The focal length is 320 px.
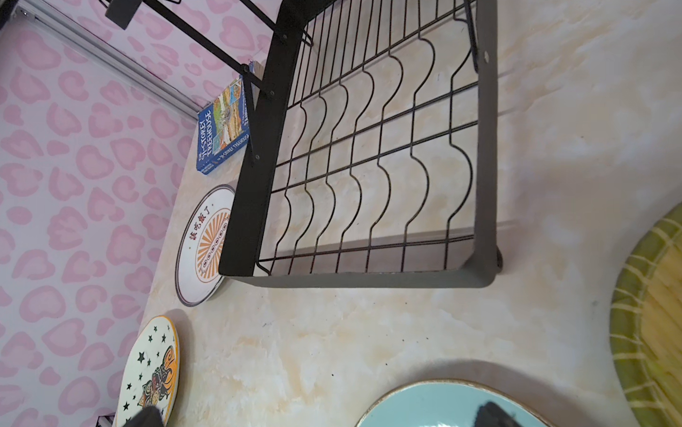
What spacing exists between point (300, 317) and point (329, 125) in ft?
0.764

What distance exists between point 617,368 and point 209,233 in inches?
21.40

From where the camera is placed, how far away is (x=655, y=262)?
0.184 metres

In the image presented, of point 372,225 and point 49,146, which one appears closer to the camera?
point 372,225

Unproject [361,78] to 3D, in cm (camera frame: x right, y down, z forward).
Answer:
(2.4, -15.5, 41.7)

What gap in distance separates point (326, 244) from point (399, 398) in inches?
6.80

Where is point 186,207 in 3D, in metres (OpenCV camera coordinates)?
(-0.340, -0.011, 0.677)

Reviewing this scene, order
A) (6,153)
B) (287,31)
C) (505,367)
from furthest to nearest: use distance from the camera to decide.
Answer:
(6,153) → (287,31) → (505,367)

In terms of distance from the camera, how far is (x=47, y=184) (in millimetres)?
619

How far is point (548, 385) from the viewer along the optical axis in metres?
0.202

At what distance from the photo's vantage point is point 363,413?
26.7 cm

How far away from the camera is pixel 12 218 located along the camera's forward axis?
57.1cm

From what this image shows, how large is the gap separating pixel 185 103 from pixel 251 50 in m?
0.280

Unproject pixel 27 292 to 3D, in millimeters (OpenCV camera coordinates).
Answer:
(-624, 146, 571)

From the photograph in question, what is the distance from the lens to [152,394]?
0.490m

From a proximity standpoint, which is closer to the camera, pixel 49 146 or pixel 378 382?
pixel 378 382

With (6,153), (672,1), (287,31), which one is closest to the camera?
(672,1)

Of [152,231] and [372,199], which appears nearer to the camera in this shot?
[372,199]

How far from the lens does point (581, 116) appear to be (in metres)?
0.250

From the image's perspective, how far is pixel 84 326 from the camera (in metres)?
0.632

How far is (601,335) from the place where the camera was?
19.8cm

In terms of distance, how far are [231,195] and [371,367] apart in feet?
1.230

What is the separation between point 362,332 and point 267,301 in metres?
0.155
